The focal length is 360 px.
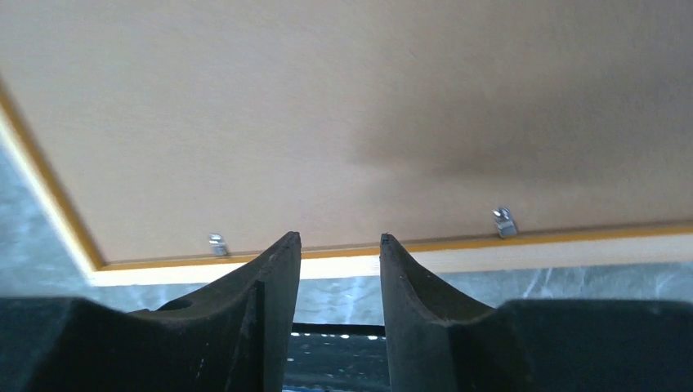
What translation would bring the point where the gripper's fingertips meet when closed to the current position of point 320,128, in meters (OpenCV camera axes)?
(-0.012, -0.054, 0.043)

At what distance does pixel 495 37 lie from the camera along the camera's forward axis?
15.4cm

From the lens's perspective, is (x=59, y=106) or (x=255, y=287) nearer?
(x=255, y=287)

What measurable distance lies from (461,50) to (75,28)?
215 mm

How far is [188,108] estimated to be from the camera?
20.8cm

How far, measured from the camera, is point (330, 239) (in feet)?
0.739

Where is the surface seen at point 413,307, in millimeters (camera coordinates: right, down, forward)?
(12, 23, 71)

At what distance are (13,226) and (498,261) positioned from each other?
0.394 meters

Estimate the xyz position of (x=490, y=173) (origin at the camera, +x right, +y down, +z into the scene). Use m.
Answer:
(0.071, -0.011, 0.183)

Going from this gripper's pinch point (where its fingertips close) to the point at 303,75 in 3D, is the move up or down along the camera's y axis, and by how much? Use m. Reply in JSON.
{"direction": "up", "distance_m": 0.079}

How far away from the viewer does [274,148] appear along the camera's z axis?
0.206 metres

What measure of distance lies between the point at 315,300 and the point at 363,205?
0.287 feet

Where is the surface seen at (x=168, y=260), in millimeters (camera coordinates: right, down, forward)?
(-137, 49, 263)

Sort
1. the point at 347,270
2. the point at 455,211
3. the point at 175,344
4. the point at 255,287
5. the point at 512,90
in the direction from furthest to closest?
the point at 347,270, the point at 455,211, the point at 512,90, the point at 255,287, the point at 175,344

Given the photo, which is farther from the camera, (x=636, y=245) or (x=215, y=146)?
(x=215, y=146)

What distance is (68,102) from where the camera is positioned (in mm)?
224

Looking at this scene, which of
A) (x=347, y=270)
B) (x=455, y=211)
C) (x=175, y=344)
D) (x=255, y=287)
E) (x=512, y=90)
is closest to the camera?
(x=175, y=344)

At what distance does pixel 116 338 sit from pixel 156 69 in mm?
204

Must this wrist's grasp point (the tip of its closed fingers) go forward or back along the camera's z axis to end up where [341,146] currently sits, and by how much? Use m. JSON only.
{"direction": "forward", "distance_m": 0.046}

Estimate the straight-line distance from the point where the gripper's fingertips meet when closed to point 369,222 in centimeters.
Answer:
6.6

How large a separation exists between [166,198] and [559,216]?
0.244m

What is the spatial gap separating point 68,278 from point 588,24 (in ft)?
1.387

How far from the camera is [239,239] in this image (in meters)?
0.245

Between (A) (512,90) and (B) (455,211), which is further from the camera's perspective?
(B) (455,211)

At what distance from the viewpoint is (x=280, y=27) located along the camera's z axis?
0.563 feet

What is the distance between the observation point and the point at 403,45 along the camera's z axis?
0.535ft

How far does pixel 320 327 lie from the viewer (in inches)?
10.32
